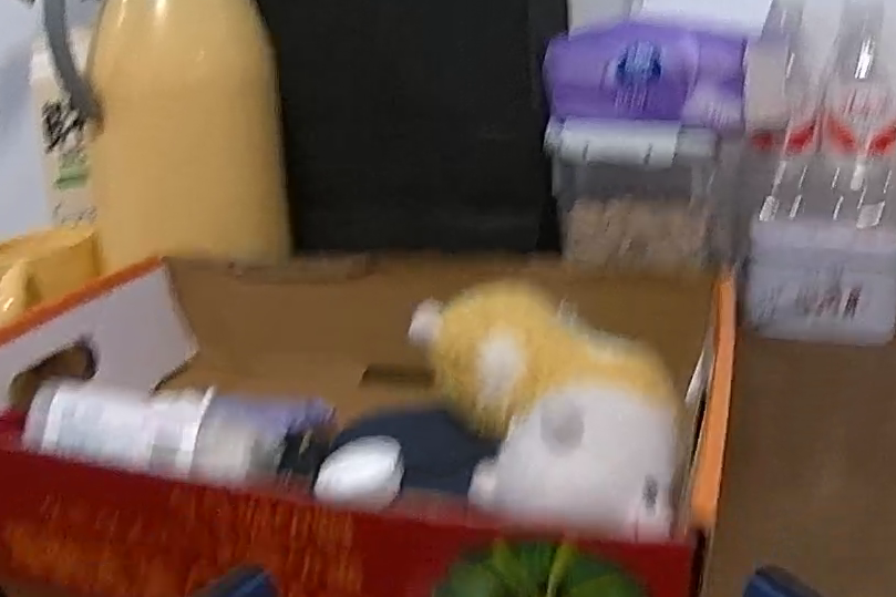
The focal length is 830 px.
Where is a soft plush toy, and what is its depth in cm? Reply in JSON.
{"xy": [576, 404], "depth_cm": 25.7}
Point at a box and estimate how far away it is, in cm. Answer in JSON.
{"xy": [367, 585], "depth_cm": 21.3}
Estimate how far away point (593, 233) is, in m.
0.535
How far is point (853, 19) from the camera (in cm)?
52.5
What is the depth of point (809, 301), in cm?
50.2
